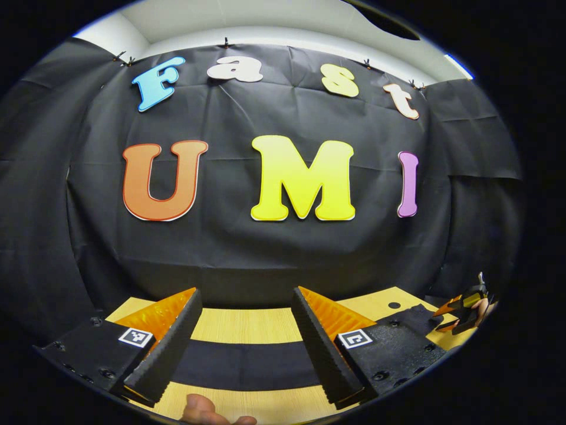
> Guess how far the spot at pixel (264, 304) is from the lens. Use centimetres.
That's 57.0 centimetres.
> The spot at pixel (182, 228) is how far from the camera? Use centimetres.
About 51.4 centimetres from the camera.
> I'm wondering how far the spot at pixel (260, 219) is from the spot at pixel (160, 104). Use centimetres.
Close to 61.6 centimetres.
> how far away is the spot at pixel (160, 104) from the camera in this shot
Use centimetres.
It's 48.0 centimetres away.
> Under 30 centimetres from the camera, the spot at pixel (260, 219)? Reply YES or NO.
NO
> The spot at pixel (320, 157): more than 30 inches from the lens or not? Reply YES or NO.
NO
